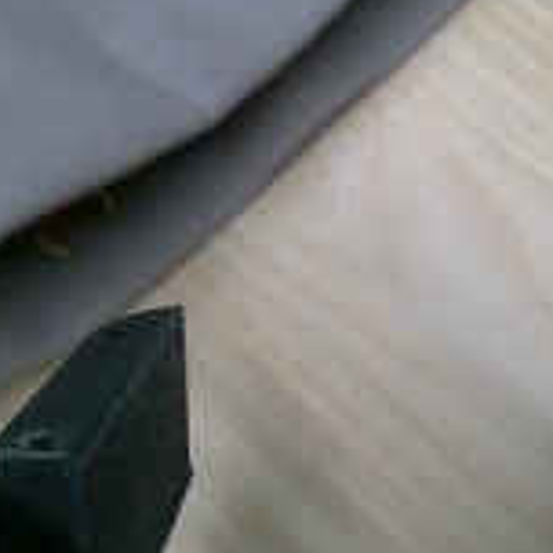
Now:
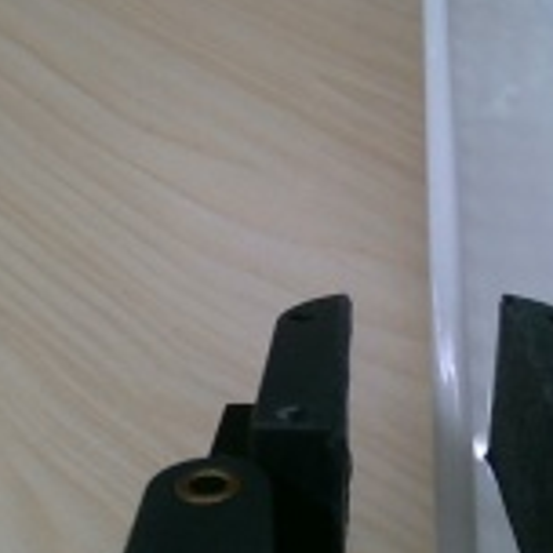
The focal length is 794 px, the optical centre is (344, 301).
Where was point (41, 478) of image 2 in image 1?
[489, 166]
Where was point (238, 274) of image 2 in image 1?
out of view
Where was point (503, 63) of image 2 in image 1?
out of view
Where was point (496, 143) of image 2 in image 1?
out of view
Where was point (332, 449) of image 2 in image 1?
on the gripper
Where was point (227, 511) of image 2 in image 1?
on the gripper
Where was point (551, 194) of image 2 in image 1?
out of view
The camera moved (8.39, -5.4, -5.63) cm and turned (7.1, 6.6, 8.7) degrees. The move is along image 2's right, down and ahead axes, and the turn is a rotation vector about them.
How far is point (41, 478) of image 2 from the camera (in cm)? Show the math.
Same point in image 1: (489, 166)
Lens distortion: small
Corrected for the turn = (489, 166) rotated by (-7.1, -6.6, -8.7) degrees = (381, 254)
Parallax in x = 381 - 41 = 340 px
Pixels from centre = 381 - 344 = 37 px
Depth = (focal length * move right - pixels from centre * move ahead) / parallax = (794 * 8.39 - 37 * (-5.63)) / 340 = (6661.66 - (-208.31)) / 340 = 6869.97 / 340 = 20.2 cm
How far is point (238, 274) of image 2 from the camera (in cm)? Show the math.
Same point in image 1: out of view, so can't triangulate
Depth ~ 23.5 cm
